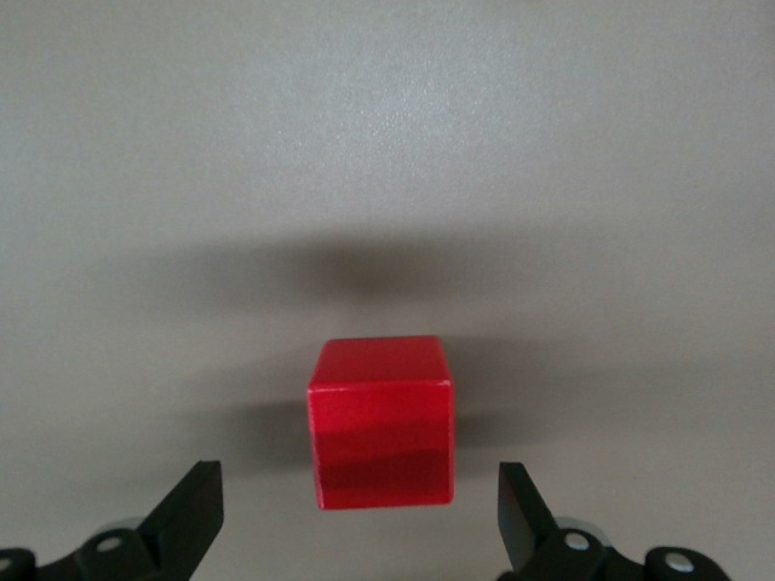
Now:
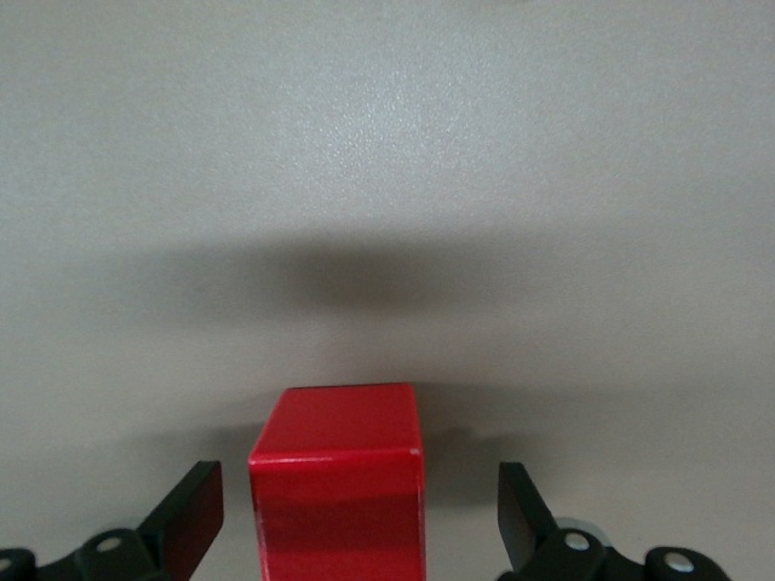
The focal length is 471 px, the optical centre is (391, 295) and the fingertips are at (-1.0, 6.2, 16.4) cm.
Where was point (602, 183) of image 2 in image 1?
[606, 161]
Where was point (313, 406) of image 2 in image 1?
[353, 352]
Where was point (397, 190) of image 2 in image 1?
[427, 165]
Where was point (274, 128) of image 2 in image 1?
[321, 110]
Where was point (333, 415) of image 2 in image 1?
[373, 358]
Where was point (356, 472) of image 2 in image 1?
[397, 399]
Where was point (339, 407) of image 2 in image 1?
[377, 353]
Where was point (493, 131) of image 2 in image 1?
[512, 113]
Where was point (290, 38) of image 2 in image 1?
[336, 31]
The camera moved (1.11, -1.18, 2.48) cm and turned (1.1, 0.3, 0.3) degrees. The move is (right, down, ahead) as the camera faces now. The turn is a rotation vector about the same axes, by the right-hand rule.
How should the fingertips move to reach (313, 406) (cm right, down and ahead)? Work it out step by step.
Same point in image 1: (353, 352)
Lens distortion: small
Corrected for the turn = (353, 352) rotated by (-1.1, -0.3, -0.3) degrees = (351, 361)
Disparity in y = 361 - 406 = -45 px
Pixels from centre = 361 - 295 = 66 px
Depth = (focal length * move down - pixels from centre * move ahead) / disparity = (471 * (-1.18) - 66 * 2.48) / (-45) = (-555.78 - 163.68) / (-45) = -719.46 / (-45) = 16.0 cm
Right of the camera = (x - centre x) * depth / focal length = (313 - 391) * 16.0 / 471 = -2.6 cm
Down from the camera = (y - centre y) * depth / focal length = (406 - 295) * 16.0 / 471 = 3.8 cm
Offset = (right, down, depth) - fingertips = (-2.6, 3.8, 16.0) - (-1.0, 6.2, 16.4) = (-1.6, -2.4, -0.4) cm
If I closed now, would that point be between the fingertips? no
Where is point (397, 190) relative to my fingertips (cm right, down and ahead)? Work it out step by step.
Same point in image 1: (427, 165)
Lens distortion: small
Corrected for the turn = (427, 165) rotated by (-1.1, -0.3, -0.3) degrees = (424, 175)
Disparity in x = 424 - 397 = 27 px
Pixels from centre = 424 - 391 = 33 px
Depth = (focal length * move right - pixels from centre * move ahead) / disparity = (471 * 1.11 - 33 * 2.48) / 27 = (522.81 - 81.84) / 27 = 440.97 / 27 = 16.3 cm
Right of the camera = (x - centre x) * depth / focal length = (397 - 391) * 16.3 / 471 = 0.2 cm
Down from the camera = (y - centre y) * depth / focal length = (190 - 295) * 16.3 / 471 = -3.6 cm
Offset = (right, down, depth) - fingertips = (0.2, -3.6, 16.3) - (-1.0, 6.2, 16.4) = (1.2, -9.8, -0.1) cm
If I closed now, would that point be between the fingertips? no
